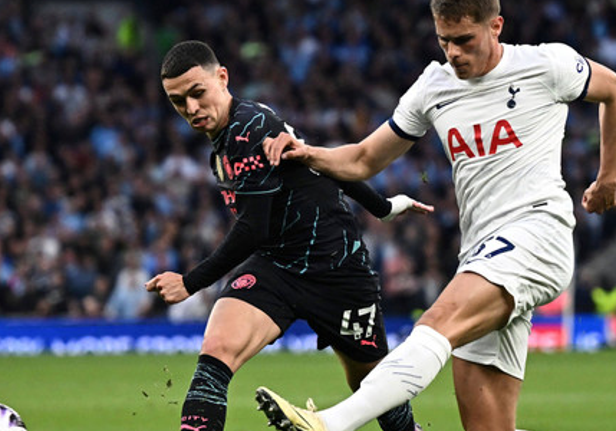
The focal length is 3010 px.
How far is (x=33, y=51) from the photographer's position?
58434 millimetres

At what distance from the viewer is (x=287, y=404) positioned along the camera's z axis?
11.0 metres

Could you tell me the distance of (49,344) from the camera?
156 ft

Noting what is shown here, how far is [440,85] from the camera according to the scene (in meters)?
13.5

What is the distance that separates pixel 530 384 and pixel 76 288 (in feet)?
49.6

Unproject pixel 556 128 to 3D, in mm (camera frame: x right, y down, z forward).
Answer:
(1107, -387, 13413)

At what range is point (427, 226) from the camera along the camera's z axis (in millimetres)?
51645

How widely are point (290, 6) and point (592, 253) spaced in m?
11.4

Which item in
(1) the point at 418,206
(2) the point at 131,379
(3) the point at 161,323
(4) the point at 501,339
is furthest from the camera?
(3) the point at 161,323

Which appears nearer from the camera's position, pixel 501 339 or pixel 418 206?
pixel 501 339

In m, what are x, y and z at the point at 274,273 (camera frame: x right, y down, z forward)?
(-0.16, 0.28, 14.60)

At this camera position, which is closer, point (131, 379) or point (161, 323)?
point (131, 379)

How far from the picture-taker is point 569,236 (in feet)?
43.4

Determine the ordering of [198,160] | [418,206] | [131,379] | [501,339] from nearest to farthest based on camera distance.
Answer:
1. [501,339]
2. [418,206]
3. [131,379]
4. [198,160]

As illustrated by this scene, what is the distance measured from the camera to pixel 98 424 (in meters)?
26.1

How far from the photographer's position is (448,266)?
1989 inches

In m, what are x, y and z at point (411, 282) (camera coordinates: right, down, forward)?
(1.69, 1.09, 49.29)

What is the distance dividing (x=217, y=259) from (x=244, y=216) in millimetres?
272

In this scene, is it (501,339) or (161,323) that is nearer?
(501,339)

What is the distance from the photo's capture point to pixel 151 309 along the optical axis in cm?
4919

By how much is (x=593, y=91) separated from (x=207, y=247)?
36035 millimetres

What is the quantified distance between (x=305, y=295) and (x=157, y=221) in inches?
1443

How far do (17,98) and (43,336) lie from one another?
8848 millimetres
